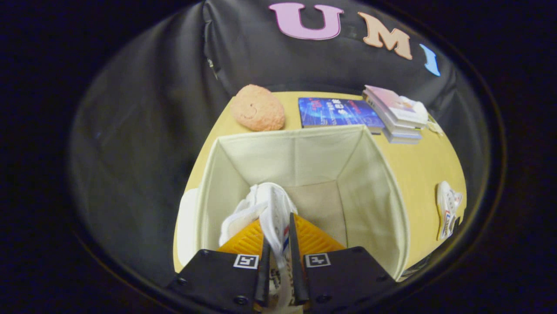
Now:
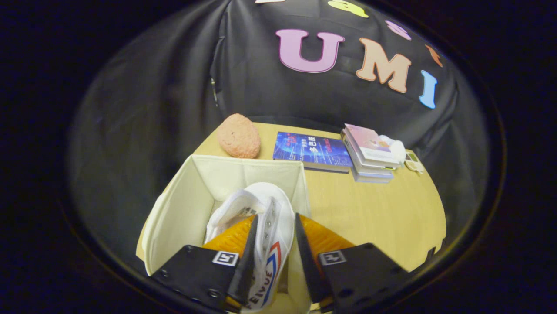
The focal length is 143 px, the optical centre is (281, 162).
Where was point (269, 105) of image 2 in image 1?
[277, 74]
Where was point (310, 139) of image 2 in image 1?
[334, 102]
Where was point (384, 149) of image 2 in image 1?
[409, 109]
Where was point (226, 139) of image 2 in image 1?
[245, 113]
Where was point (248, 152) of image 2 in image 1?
[274, 123]
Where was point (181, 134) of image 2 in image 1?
[187, 121]
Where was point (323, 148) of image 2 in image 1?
[351, 110]
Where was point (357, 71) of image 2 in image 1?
[364, 38]
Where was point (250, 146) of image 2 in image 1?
[276, 115]
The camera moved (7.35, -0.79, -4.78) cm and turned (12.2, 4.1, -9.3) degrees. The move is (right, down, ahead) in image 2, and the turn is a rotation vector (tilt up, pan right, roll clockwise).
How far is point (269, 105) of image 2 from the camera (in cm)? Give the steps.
Same point in image 1: (277, 74)
Lens distortion: too large to triangulate
Depth ≈ 71.7 cm
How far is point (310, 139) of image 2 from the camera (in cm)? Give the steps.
Same point in image 1: (334, 102)
Lens distortion: too large to triangulate
Depth ≈ 53.5 cm
